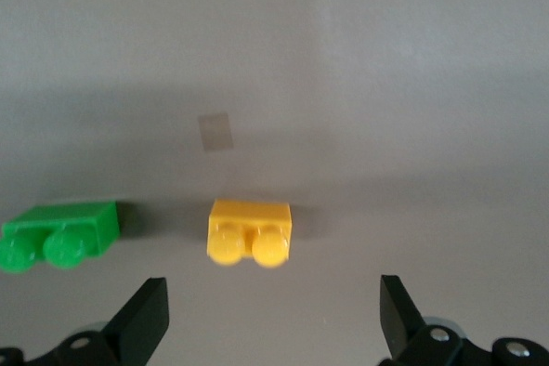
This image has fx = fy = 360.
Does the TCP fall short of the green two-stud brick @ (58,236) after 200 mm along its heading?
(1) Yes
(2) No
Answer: 2
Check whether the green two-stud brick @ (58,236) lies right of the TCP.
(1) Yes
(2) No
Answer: 2
